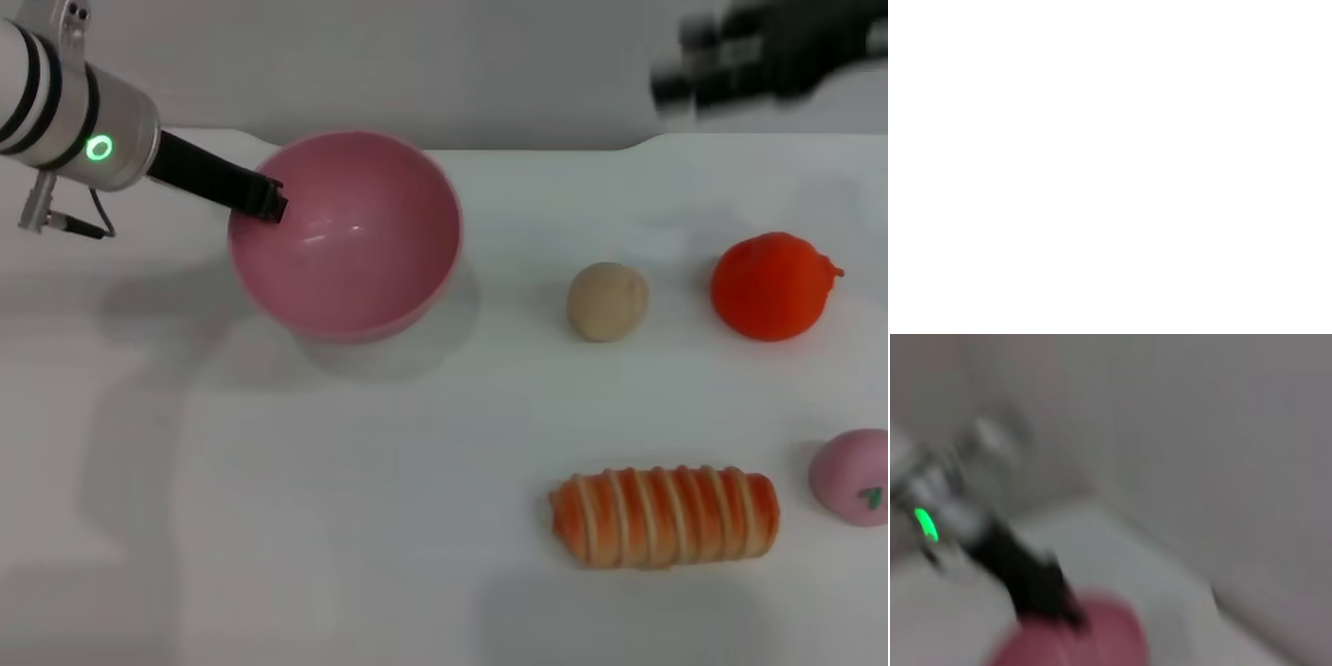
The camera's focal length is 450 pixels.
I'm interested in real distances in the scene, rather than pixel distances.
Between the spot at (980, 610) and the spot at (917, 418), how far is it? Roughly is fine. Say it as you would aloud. ninety-six centimetres
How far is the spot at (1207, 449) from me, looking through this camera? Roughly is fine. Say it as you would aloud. fifty-seven centimetres
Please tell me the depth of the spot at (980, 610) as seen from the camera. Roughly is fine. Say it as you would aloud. sixty-five centimetres
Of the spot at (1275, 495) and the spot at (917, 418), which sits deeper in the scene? the spot at (917, 418)
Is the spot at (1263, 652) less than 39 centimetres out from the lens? no
